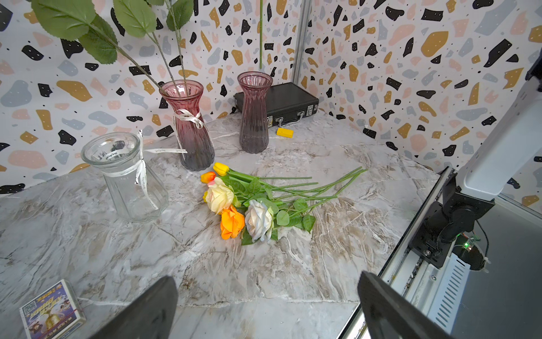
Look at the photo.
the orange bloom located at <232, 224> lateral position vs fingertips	78mm left
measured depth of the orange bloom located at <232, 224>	421mm
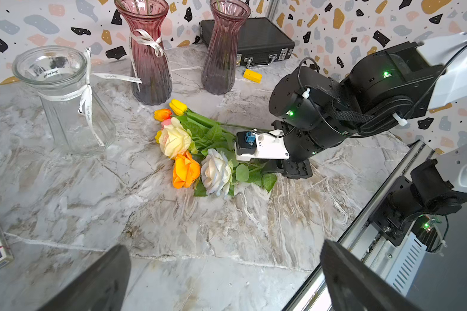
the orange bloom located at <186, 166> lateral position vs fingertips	78mm left
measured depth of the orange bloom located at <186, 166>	399mm
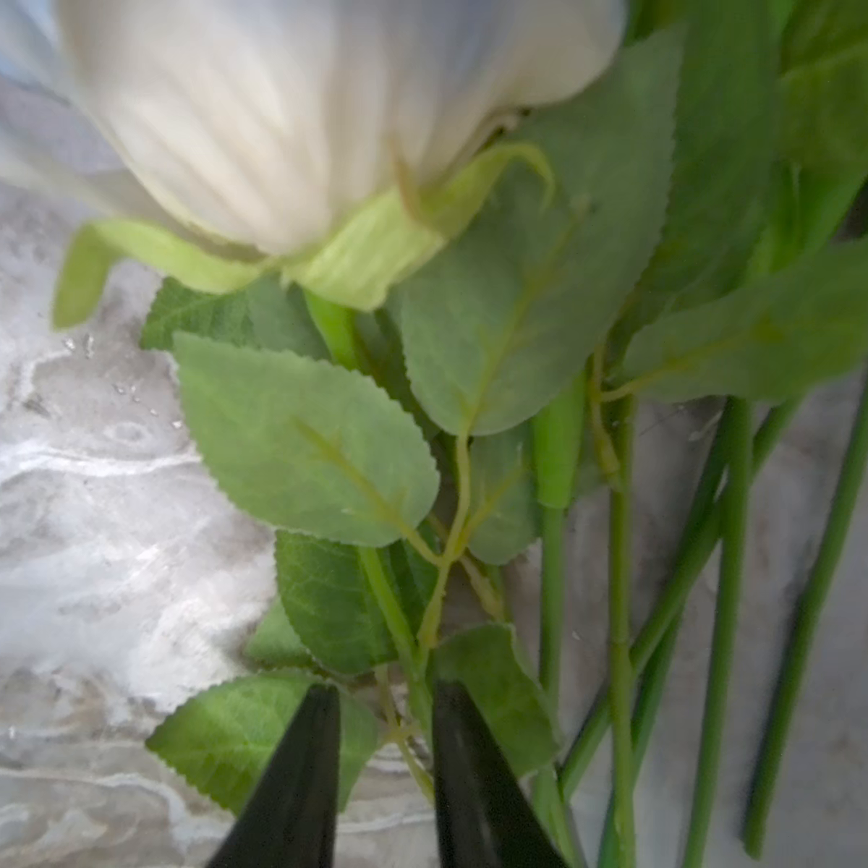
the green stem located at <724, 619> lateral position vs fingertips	96mm right
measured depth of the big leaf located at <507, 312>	84mm
